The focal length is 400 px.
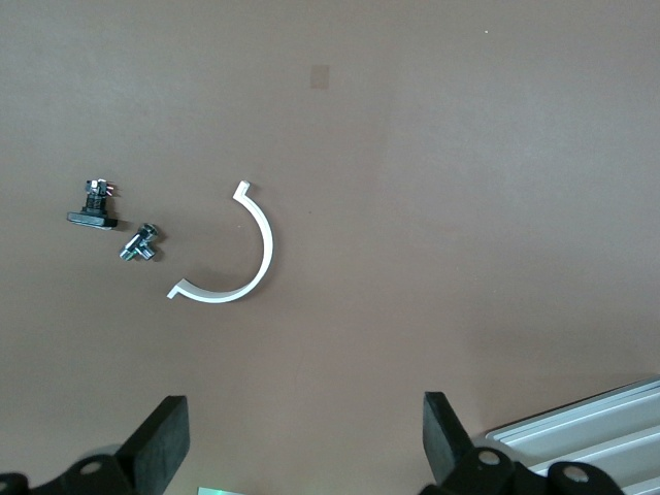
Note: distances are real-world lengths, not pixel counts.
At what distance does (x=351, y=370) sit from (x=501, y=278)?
0.824ft

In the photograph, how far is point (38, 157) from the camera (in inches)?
21.12

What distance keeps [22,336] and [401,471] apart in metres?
0.609

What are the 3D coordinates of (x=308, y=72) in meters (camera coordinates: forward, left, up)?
(0.508, 0.031, 0.229)

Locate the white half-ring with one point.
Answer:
(268, 248)

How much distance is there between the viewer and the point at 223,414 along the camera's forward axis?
606mm

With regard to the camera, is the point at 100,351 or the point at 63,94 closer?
the point at 63,94

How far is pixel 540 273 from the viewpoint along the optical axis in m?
0.551

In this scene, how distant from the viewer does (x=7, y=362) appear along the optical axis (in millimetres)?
597

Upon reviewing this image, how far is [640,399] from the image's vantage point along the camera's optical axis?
561 mm

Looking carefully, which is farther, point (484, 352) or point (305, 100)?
point (484, 352)

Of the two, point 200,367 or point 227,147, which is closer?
point 227,147

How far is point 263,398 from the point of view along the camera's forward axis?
1.966ft

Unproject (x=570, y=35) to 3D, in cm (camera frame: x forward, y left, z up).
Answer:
(49.1, -29.5, 26.8)

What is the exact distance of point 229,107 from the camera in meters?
0.518

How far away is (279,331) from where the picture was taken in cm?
57.7

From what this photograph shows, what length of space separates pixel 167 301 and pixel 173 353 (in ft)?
0.262

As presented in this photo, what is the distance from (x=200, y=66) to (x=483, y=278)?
47.0 centimetres
